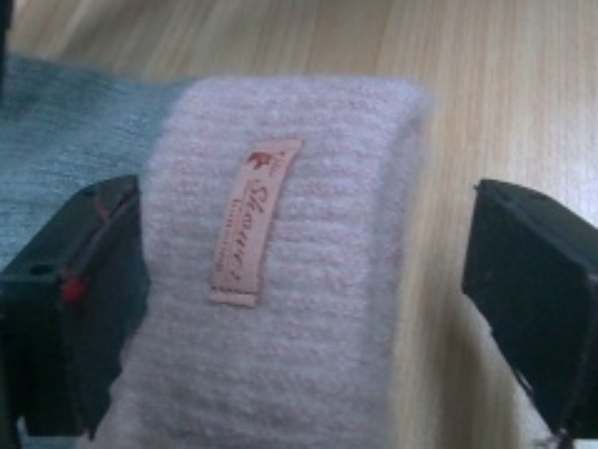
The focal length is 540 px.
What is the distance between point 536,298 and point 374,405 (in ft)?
0.127

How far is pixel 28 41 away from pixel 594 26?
181 mm

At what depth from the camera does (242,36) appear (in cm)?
16.7

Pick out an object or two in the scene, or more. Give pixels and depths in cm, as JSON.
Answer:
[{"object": "pink cuff", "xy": [277, 273], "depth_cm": 10.8}]

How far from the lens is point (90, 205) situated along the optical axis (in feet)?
0.281

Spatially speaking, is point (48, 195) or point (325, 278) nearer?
point (325, 278)

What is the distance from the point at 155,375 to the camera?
0.317 ft

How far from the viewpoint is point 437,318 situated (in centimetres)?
11.8

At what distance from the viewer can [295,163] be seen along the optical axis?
0.385 feet

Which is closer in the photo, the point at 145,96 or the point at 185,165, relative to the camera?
the point at 185,165

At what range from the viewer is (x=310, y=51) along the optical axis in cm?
15.9

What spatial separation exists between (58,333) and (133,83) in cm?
11.3

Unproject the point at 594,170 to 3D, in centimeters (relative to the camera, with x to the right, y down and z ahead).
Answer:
(6.6, -1.2, 12.6)

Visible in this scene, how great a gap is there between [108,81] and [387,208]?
0.097 metres

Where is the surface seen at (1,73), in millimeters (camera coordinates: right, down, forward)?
(-70, -35, 120)

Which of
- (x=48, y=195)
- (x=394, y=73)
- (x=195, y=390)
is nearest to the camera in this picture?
(x=195, y=390)

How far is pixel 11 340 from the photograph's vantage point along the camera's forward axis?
0.067 metres

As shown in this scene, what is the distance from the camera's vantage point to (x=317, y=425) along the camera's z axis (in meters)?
0.099
